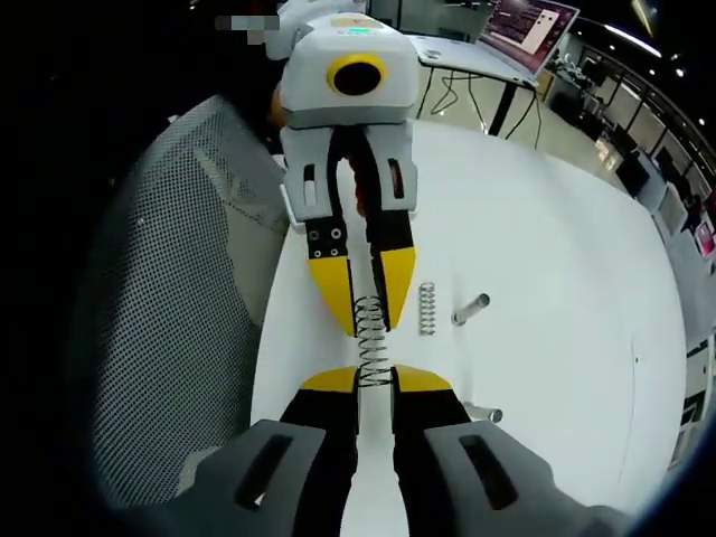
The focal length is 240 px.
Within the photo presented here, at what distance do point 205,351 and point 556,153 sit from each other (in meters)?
3.098

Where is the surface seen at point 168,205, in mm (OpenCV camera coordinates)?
(-175, -54, 150)

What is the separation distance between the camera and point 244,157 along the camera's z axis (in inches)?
8.97

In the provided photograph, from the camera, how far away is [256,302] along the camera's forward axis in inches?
10.31

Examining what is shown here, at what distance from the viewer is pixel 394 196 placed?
0.439ft

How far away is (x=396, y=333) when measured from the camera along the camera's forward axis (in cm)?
21.8

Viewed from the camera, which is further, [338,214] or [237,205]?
[237,205]

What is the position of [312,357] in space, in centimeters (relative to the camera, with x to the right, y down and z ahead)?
(-5.1, 8.6, 20.7)

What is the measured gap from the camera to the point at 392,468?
0.154 metres

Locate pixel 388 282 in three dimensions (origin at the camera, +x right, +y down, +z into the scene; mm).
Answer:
(12, 9, 133)

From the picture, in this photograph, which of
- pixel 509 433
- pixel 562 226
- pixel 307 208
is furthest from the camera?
pixel 562 226

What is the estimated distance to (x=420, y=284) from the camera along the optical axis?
24.4 centimetres

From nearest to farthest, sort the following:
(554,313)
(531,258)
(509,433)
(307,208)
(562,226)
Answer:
(307,208) → (509,433) → (554,313) → (531,258) → (562,226)

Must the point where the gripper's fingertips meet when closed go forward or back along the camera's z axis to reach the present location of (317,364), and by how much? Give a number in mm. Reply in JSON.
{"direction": "forward", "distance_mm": 79}

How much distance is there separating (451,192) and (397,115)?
0.215 m

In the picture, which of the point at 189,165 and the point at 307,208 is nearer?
the point at 307,208

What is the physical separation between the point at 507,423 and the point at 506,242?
0.725 ft

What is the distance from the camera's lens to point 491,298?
236mm

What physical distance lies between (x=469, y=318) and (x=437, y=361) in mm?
57

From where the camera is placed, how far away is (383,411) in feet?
0.600

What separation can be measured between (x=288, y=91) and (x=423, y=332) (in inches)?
8.67

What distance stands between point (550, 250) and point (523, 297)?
109 millimetres

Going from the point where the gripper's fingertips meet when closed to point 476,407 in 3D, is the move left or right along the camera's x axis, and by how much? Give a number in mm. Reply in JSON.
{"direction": "right", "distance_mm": 92}

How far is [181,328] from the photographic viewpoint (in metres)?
0.156

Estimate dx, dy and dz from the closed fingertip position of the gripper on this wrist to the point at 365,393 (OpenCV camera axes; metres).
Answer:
(-0.006, 0.052, 0.066)

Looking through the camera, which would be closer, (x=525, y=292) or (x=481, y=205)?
(x=525, y=292)

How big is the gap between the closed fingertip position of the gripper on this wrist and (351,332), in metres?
0.028
